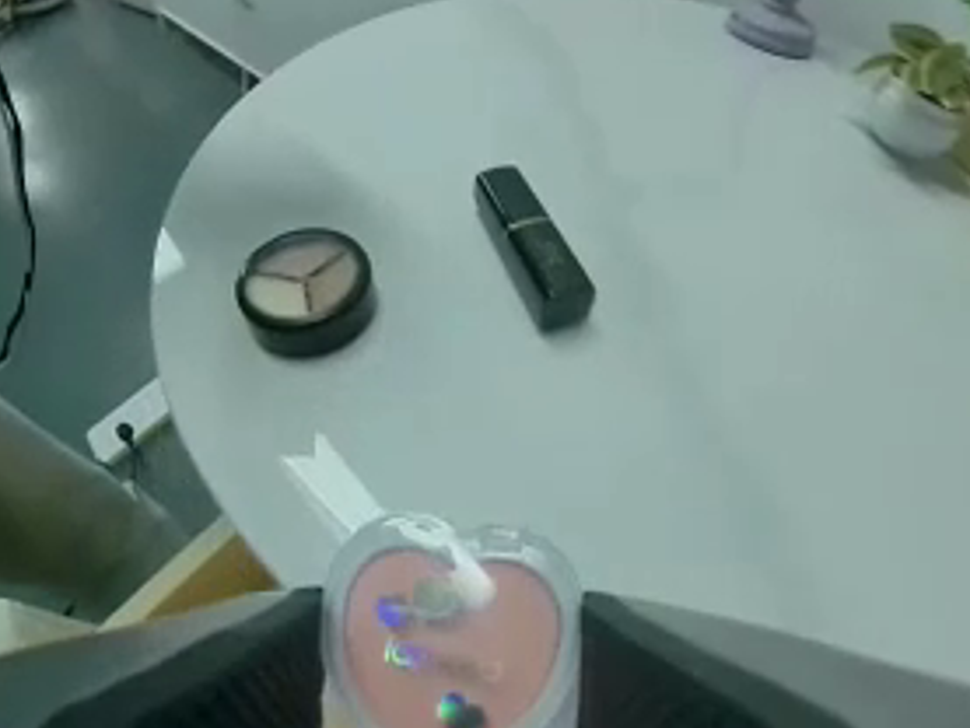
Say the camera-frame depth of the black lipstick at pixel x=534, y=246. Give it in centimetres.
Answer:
Maybe 19.2 cm.
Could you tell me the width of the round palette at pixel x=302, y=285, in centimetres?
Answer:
Roughly 4.8 cm.
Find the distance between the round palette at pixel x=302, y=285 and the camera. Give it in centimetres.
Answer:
I'd estimate 18.7 cm.
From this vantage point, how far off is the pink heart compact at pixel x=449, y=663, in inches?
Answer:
Maybe 4.0 in.
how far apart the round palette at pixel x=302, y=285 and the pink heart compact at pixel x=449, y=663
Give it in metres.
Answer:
It comes to 0.134 m.
